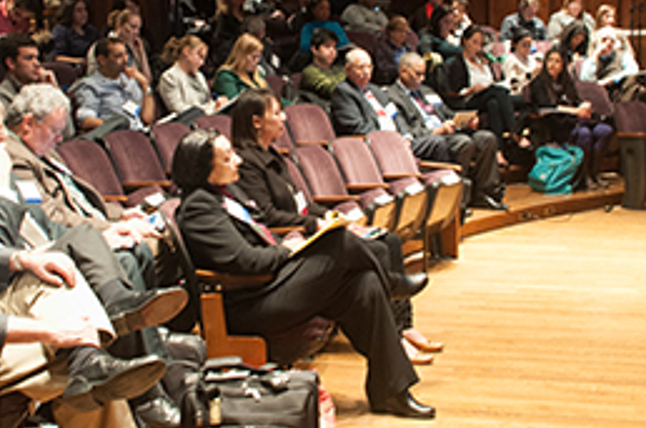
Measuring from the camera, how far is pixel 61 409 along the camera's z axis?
3101 millimetres

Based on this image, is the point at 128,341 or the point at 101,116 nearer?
the point at 128,341

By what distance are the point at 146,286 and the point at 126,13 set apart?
4026 mm

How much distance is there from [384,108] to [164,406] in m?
4.28

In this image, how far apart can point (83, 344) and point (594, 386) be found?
7.31 ft

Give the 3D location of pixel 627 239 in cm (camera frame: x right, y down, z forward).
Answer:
(188, 15, 760)

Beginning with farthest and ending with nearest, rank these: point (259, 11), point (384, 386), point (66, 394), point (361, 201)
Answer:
point (259, 11) → point (361, 201) → point (384, 386) → point (66, 394)

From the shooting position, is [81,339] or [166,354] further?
[166,354]

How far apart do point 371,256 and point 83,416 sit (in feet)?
4.40

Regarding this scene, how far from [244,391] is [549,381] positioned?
1576 mm

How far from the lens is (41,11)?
31.8 ft

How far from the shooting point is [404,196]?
242 inches

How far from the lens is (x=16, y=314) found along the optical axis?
3.26 metres

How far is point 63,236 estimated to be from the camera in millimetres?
3779

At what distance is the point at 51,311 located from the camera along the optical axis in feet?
10.6

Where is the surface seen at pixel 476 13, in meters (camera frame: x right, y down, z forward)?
(1.78, -2.31, 13.95)

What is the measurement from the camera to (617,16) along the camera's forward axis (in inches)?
537

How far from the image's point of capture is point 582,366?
4.84 m

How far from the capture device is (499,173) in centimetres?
836

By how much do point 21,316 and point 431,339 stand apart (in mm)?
2482

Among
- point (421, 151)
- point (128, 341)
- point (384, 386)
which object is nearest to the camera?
point (128, 341)

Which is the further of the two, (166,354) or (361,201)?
(361,201)

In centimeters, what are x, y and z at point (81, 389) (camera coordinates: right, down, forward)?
(-58, 42, 300)
